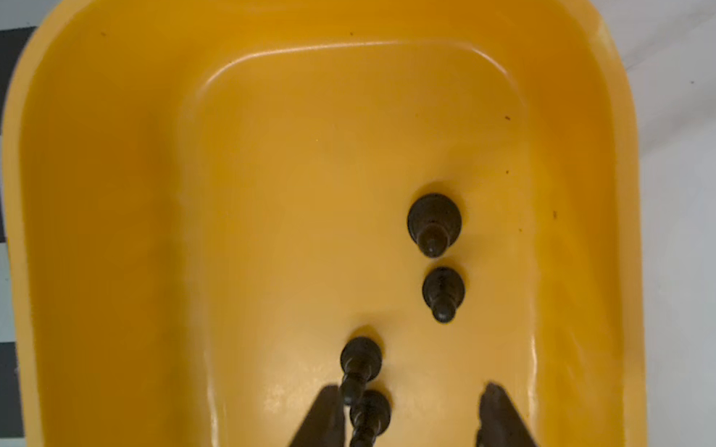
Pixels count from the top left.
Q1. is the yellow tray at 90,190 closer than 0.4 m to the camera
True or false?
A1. true

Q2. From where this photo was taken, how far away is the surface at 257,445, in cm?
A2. about 21.5 cm

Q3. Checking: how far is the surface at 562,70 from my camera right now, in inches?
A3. about 4.9 in

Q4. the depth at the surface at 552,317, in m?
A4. about 0.173 m

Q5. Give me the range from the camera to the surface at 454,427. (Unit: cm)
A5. about 19.7 cm

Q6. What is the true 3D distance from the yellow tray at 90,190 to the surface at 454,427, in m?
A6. about 0.149 m

